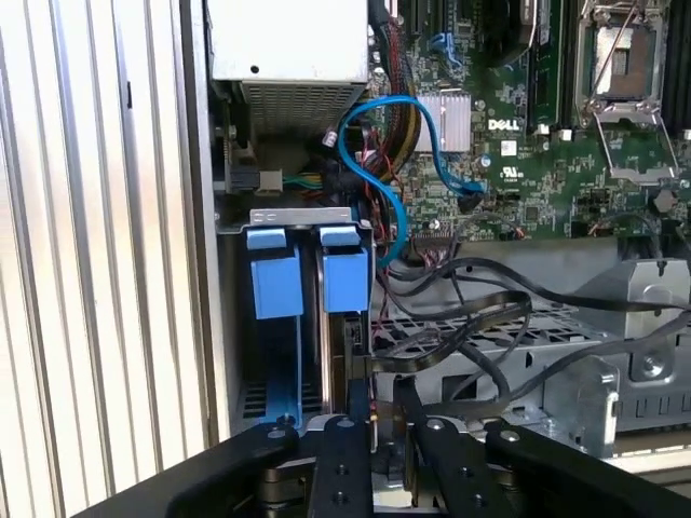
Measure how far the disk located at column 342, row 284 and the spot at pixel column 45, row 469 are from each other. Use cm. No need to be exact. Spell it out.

Thirty-one centimetres

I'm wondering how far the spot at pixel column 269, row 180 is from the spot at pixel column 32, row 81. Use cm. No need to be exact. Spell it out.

Twenty-one centimetres

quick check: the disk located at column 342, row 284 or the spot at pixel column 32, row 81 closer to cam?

The disk located at column 342, row 284

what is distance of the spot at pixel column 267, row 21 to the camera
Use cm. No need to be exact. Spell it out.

Sixteen centimetres

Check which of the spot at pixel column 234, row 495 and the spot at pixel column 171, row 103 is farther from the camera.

The spot at pixel column 171, row 103

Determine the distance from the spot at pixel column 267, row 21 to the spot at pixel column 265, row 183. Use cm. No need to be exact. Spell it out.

Eight centimetres

